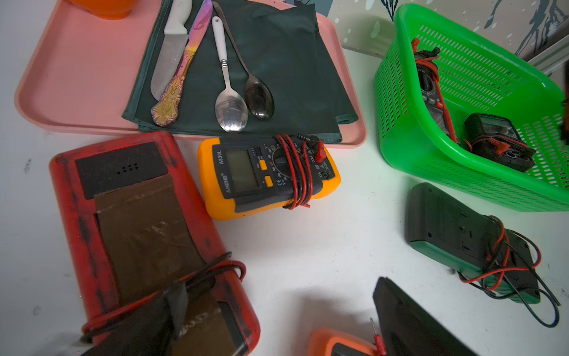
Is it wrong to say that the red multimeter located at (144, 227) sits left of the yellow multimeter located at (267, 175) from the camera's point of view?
No

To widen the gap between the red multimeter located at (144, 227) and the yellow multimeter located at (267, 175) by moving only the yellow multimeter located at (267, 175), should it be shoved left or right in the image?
Right

